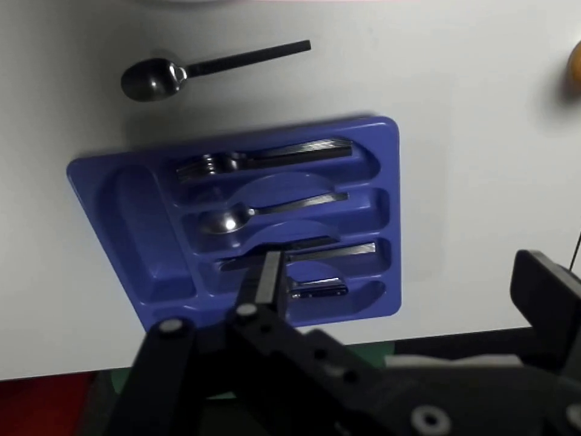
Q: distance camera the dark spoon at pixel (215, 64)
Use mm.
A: 421 mm
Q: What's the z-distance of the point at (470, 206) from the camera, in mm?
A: 515 mm
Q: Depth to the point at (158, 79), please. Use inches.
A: 16.6 in
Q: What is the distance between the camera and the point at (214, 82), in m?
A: 0.438 m
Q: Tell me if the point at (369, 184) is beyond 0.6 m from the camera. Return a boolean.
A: False
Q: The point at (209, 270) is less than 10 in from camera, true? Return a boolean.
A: False
